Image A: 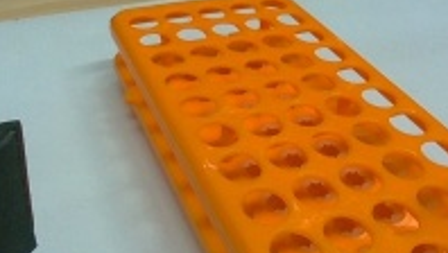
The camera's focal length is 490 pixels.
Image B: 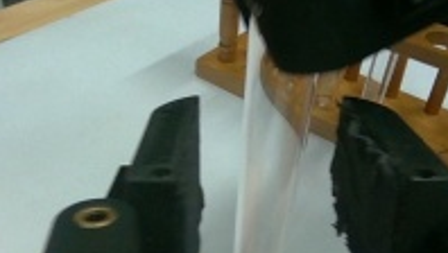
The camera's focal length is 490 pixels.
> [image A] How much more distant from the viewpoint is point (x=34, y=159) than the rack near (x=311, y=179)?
64 millimetres.
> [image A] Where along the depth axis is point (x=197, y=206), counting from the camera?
220 millimetres.
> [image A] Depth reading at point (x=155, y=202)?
250 millimetres.
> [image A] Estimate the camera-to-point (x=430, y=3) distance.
469 millimetres.
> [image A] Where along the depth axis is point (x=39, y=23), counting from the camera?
383 millimetres.
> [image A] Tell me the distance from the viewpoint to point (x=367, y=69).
274 millimetres.
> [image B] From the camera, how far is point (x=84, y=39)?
424 millimetres.
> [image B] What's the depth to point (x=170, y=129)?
94 millimetres.
